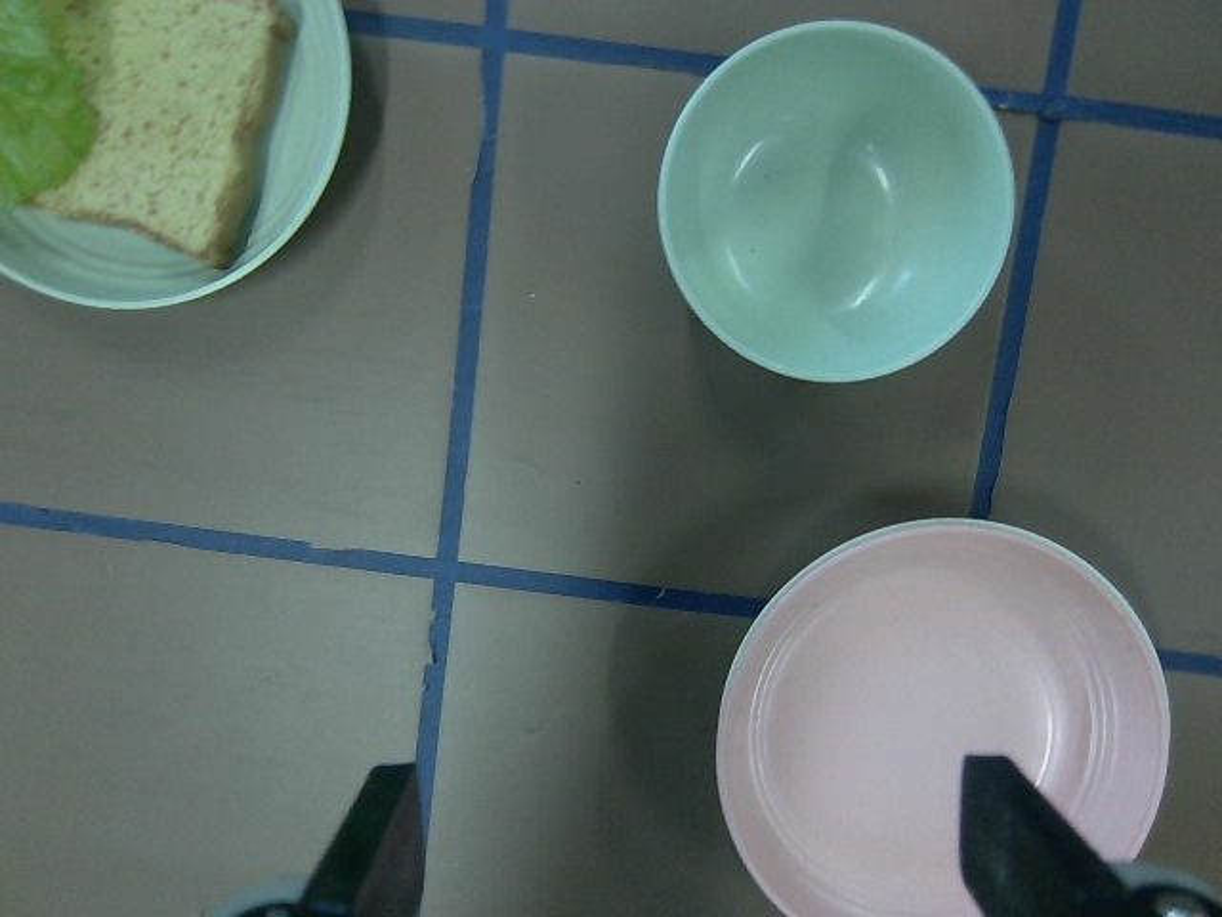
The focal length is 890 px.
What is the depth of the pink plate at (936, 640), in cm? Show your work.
Real span ≈ 20.1 cm
Edges: (720, 718), (1167, 718)
Span in the image = 1167 − 720 = 447 px
Depth = focal length × real span ÷ span in the image = 890 × 20.1 ÷ 447 = 40.0 cm
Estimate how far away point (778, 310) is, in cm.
39.6
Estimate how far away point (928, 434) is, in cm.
41.0
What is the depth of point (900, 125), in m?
0.373
